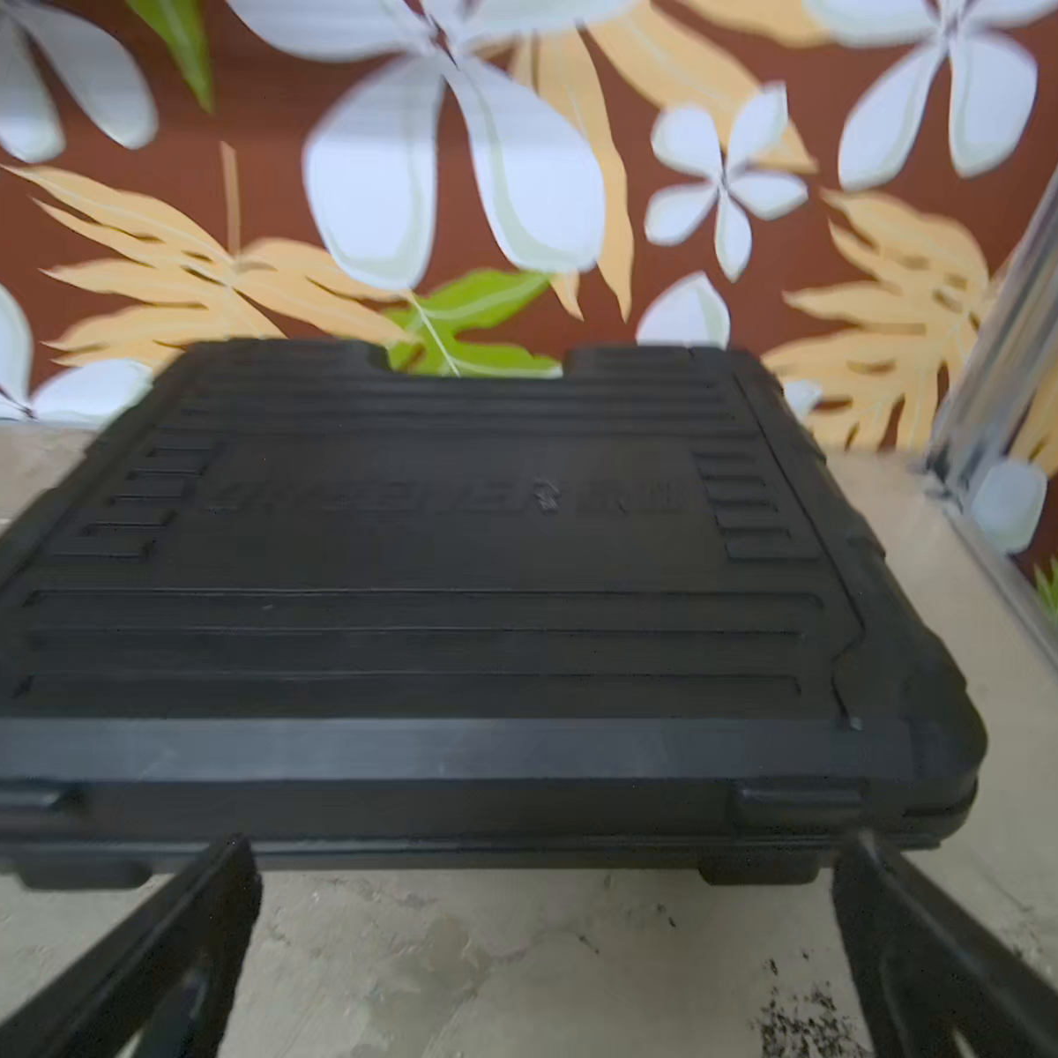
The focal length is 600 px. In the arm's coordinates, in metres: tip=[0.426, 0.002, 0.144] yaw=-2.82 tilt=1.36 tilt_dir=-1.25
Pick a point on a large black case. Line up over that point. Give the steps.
Large black case: at (415, 604)
Spot straight below the gripper: (539, 994)
Gap right in the picture: about -0.047 m
Gap up in the picture: about 0.109 m
Picture right, in the arm's axes = (cos(yaw), sin(yaw)) = (cos(-2.82), sin(-2.82)) = (-0.949, -0.316)
Picture up, in the arm's axes = (-sin(yaw), cos(yaw)) = (0.316, -0.949)
Move = gap right * picture right + gap up * picture up = -0.047 * (-0.949, -0.316) + 0.109 * (0.316, -0.949) = (0.079, -0.089) m
Goal = tip + move = (0.426, 0.002) + (0.079, -0.089) = (0.505, -0.087) m
Length of the move = sqrt(0.079^2 + (-0.089)^2) = 0.119 m
Already lined up (within 0.02 m)? 0.119 >= 0.02, so no
